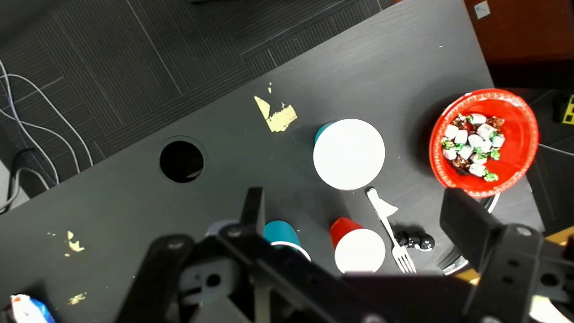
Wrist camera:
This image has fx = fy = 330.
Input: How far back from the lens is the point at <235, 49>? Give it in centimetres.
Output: 124.0 cm
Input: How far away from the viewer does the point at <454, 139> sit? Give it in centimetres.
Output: 55.5 cm
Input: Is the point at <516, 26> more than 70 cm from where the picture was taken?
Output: yes
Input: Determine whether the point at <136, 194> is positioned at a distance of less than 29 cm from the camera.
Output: no
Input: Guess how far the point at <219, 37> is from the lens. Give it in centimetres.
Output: 122.8 cm
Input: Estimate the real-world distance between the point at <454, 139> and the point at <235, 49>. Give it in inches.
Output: 36.3 in
